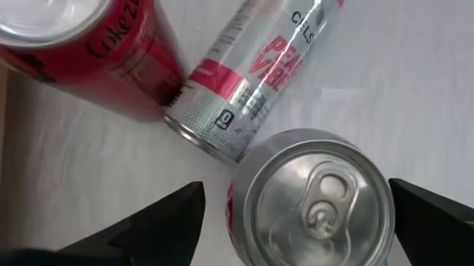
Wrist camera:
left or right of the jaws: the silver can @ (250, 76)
Left.
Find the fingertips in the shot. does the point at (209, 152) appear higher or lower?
Higher.
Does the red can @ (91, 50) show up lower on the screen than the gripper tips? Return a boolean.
False.
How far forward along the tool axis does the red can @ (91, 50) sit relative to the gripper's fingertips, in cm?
Around 0.7 cm.
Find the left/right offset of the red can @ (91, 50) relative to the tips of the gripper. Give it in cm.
7.3 cm left.
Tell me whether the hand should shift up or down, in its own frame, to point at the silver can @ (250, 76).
Up.
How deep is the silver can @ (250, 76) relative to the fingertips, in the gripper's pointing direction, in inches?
Around 2.8 in.
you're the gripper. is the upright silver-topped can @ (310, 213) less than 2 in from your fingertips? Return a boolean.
True
